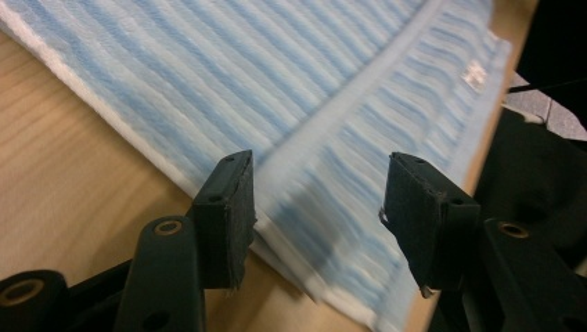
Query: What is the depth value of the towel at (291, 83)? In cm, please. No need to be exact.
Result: ~16 centimeters
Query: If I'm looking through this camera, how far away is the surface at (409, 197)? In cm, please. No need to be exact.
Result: ~9 centimeters
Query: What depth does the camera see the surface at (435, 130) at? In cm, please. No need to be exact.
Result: ~19 centimeters
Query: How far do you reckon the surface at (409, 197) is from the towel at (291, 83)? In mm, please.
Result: ~95 millimeters
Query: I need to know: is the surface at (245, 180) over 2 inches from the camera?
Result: yes
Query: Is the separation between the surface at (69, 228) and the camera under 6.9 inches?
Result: yes
